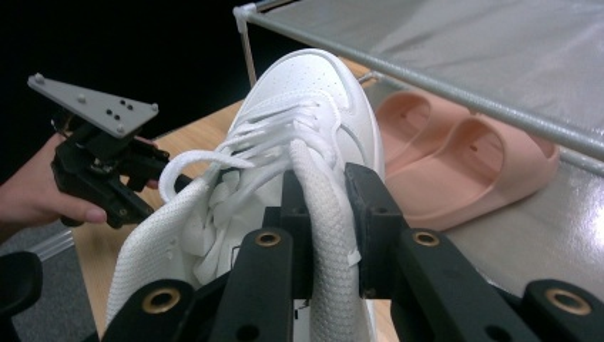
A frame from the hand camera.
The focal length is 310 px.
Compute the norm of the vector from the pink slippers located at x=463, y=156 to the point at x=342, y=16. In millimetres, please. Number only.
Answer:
228
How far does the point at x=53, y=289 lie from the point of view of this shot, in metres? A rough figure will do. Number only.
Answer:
1.07
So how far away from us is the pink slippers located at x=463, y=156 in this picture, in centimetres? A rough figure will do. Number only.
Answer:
39
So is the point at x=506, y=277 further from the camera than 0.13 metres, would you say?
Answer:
yes
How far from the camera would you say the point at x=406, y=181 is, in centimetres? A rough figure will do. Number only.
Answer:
36
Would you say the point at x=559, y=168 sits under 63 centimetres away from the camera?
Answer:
yes
